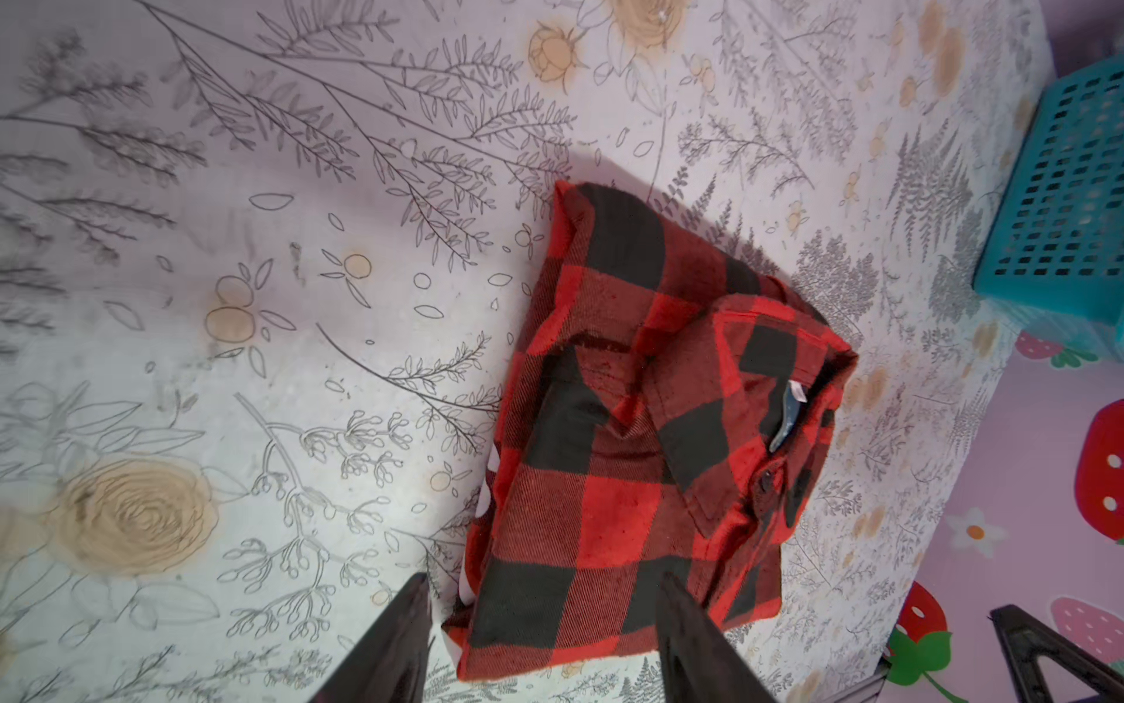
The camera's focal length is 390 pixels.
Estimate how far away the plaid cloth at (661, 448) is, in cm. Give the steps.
Actual size ≈ 18.5 cm
Endpoints: (609, 654), (713, 247)
Size in the image = √((713 - 609)² + (654 - 247)²) = 420 px
Depth = focal length · actual size / size in the image = 390 · 18.5 / 420 = 17.2 cm
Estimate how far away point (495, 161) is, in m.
0.153
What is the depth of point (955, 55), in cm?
29.1
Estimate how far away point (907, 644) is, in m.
0.596
